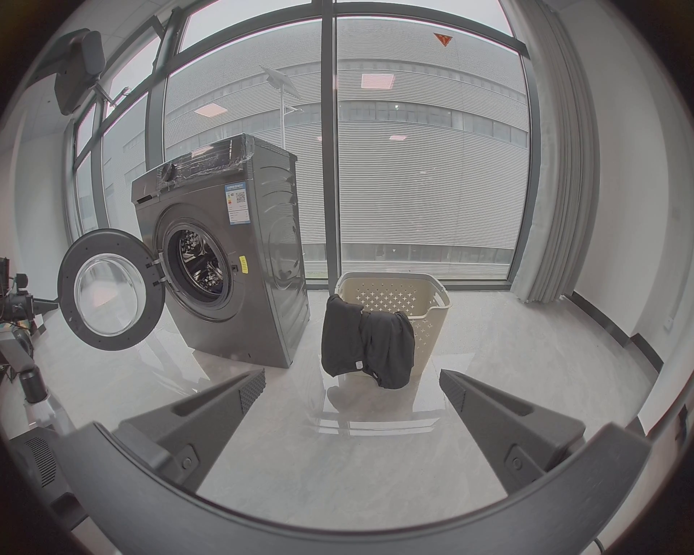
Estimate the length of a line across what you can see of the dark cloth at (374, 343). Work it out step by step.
Physical span ≈ 29.5 cm
Edge pixels: (322, 332), (414, 353)
Span in pixels = sqrt((414 - 322)^2 + (353 - 332)^2) = 94 px
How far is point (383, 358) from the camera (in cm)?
54.2
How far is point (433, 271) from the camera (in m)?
1.334
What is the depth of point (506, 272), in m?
1.299
